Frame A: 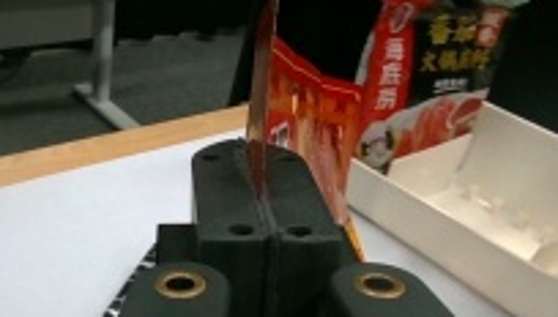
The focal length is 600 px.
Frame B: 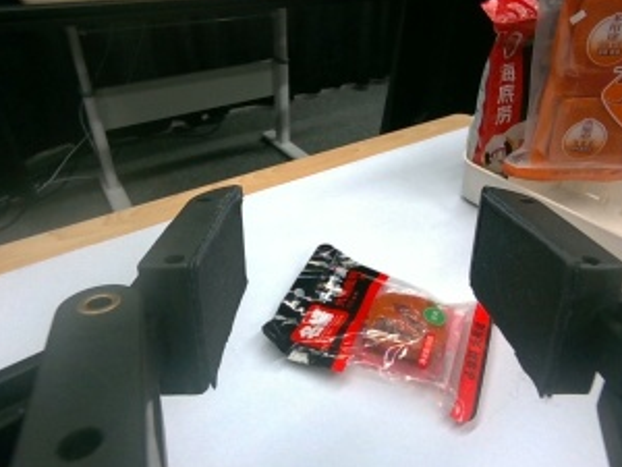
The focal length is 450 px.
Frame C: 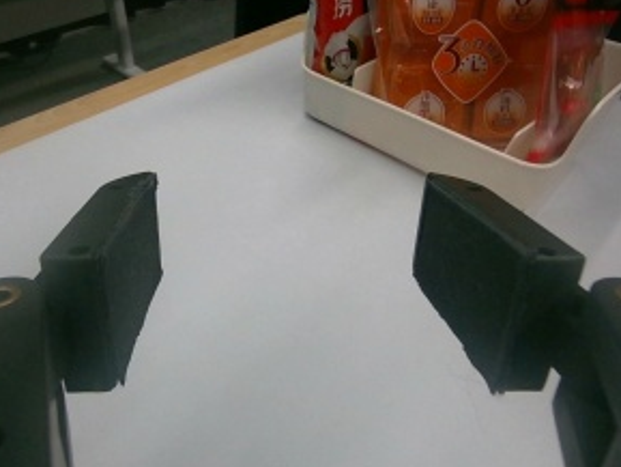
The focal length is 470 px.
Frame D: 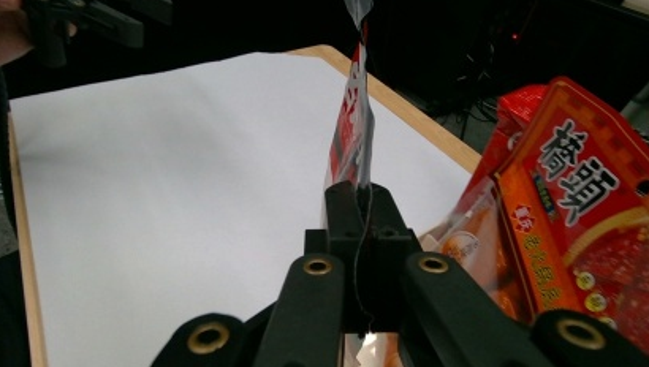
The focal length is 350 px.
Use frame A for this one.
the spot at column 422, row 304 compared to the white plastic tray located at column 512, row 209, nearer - The spot at column 422, row 304.
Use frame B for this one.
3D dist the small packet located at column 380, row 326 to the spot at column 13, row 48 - 195.3 centimeters.
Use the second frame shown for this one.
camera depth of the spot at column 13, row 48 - 171.3 centimeters.
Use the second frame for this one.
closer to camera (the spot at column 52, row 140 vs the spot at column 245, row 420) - The spot at column 245, row 420.
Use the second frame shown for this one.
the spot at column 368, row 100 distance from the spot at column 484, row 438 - 254.0 centimeters.
